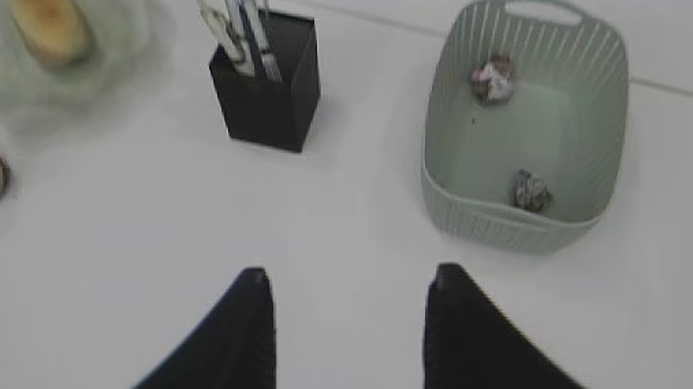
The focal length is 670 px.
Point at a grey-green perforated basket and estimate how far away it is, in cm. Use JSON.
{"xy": [559, 130], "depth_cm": 63.8}
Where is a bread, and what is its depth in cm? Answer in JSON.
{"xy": [52, 26], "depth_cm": 63.3}
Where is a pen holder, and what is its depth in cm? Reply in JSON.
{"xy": [267, 112], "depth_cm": 58.5}
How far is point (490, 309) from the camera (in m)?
0.10
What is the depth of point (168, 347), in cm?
54.6
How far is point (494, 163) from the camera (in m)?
0.62
